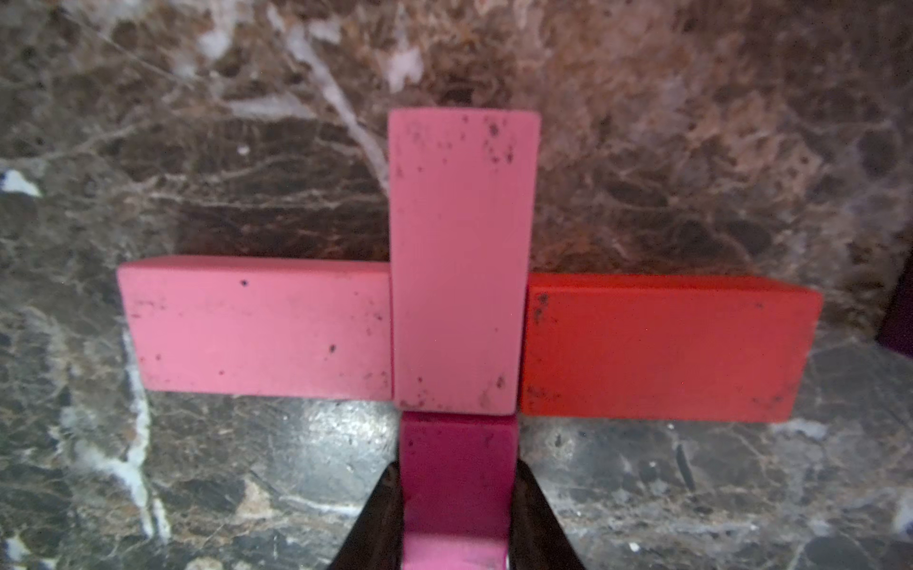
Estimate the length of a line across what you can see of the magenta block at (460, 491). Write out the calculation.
True size ~ 2.8 cm
Edge pixels: (402, 490), (512, 493)
Apparent size = sqrt((512 - 402)**2 + (493 - 490)**2) = 110 px
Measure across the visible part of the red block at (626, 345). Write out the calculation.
True size ~ 6.1 cm
Edge pixels: (524, 343), (809, 351)
Apparent size = sqrt((809 - 524)**2 + (351 - 343)**2) = 285 px
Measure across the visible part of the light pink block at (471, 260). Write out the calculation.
True size ~ 2.9 cm
Edge pixels: (390, 256), (528, 264)
Apparent size = sqrt((528 - 390)**2 + (264 - 256)**2) = 138 px
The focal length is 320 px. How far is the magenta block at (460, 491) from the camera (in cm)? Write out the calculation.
Depth = focal length * true size / apparent size = 320 * 2.8 / 110 = 8.1 cm
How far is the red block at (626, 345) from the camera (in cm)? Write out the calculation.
Depth = focal length * true size / apparent size = 320 * 6.1 / 285 = 6.8 cm
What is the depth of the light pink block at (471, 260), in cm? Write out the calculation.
Depth = focal length * true size / apparent size = 320 * 2.9 / 138 = 6.7 cm
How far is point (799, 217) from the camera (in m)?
0.08
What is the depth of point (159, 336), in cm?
7.3
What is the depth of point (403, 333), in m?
0.07
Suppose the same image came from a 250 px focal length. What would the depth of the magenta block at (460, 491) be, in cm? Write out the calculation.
Depth = focal length * true size / apparent size = 250 * 2.8 / 110 = 6.4 cm
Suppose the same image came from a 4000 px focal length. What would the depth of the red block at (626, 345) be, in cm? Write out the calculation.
Depth = focal length * true size / apparent size = 4000 * 6.1 / 285 = 85.6 cm
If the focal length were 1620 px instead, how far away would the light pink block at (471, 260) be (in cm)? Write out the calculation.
Depth = focal length * true size / apparent size = 1620 * 2.9 / 138 = 34.0 cm
